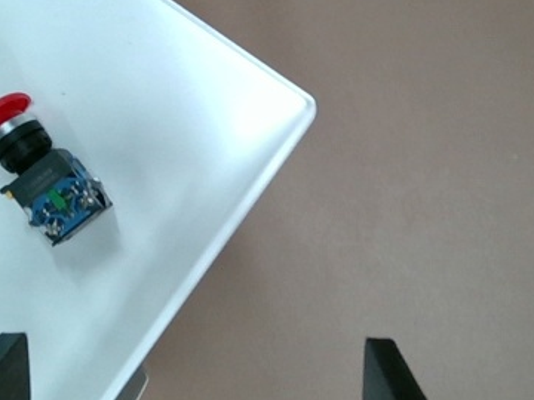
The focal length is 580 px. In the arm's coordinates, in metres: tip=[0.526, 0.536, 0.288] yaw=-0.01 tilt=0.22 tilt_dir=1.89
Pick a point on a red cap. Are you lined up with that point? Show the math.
Red cap: at (14, 104)
Spot straight below the gripper: (249, 251)
Gap right in the image ≈ -0.116 m
Gap up in the image ≈ 0.095 m
Image right, in the arm's axes = (cos(yaw), sin(yaw)) = (cos(-0.01), sin(-0.01)) = (1.000, -0.010)
Image up, in the arm's axes = (-sin(yaw), cos(yaw)) = (0.010, 1.000)
Move = gap right * image right + gap up * image up = -0.116 * (1.000, -0.010) + 0.095 * (0.010, 1.000) = (-0.115, 0.096) m
Goal = tip + move = (0.526, 0.536) + (-0.115, 0.096) = (0.411, 0.632) m
Length of the move = sqrt((-0.115)^2 + 0.096^2) = 0.150 m
Lined up (within 0.02 m)? 0.150 >= 0.02, so no
